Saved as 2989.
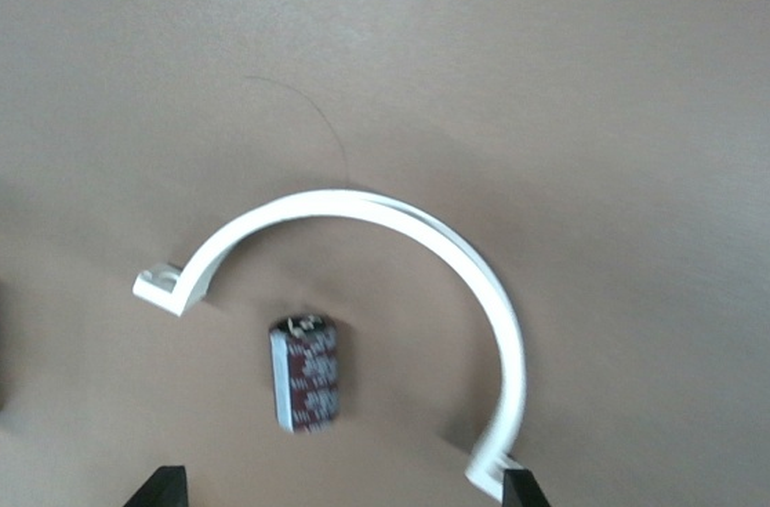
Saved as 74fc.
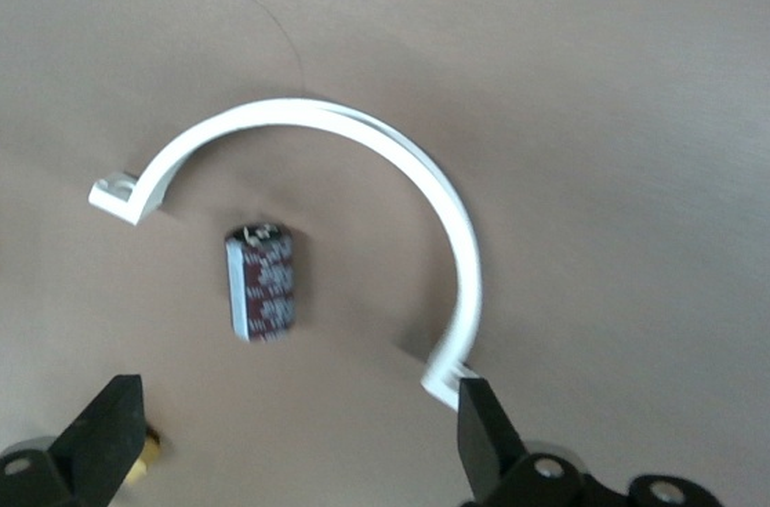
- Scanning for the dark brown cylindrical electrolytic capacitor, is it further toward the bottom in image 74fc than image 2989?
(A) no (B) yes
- (A) no
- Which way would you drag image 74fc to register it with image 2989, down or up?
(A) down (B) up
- (A) down
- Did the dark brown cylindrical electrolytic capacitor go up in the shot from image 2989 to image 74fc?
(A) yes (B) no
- (A) yes
